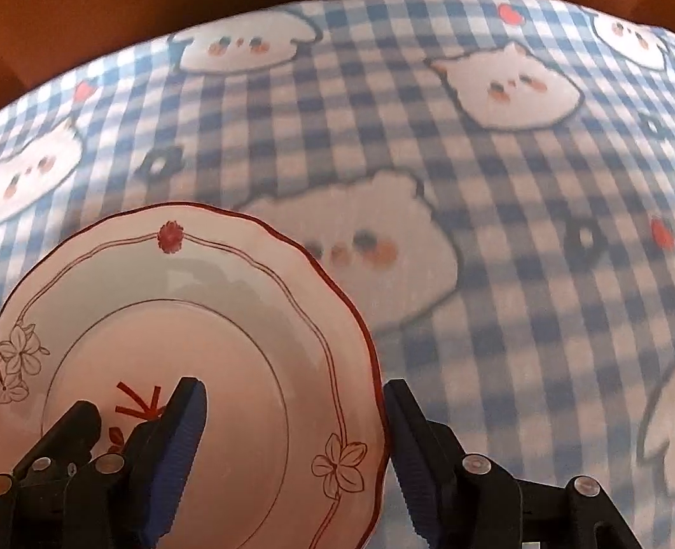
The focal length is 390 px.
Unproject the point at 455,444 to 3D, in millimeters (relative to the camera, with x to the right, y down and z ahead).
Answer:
(29, 40, 85)

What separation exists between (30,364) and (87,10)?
0.266 metres

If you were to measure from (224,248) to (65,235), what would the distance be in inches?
4.88

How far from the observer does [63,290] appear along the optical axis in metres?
0.138

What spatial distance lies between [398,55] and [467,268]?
15.3 cm

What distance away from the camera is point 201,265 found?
0.142 m

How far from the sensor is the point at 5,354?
0.123 metres

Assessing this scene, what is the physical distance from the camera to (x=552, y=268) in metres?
0.165

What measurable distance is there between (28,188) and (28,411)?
164mm

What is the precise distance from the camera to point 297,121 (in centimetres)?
20.5

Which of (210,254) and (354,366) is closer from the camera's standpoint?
(354,366)

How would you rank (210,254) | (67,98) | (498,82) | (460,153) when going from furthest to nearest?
(67,98)
(498,82)
(460,153)
(210,254)

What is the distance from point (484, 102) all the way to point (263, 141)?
0.133 m

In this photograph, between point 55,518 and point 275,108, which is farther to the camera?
point 275,108

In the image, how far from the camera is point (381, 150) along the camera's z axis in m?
0.194

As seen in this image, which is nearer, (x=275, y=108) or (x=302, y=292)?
(x=302, y=292)

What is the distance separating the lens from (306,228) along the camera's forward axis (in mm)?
178

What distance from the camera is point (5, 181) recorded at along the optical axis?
210 millimetres

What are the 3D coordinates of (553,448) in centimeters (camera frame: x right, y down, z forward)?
(9.2, 6.9, 13.3)

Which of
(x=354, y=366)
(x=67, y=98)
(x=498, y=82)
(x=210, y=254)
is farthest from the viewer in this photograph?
(x=67, y=98)

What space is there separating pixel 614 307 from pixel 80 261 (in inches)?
9.61

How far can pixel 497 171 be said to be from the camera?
0.613ft

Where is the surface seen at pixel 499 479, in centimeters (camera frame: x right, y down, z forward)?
(3.6, 4.3, 7.0)
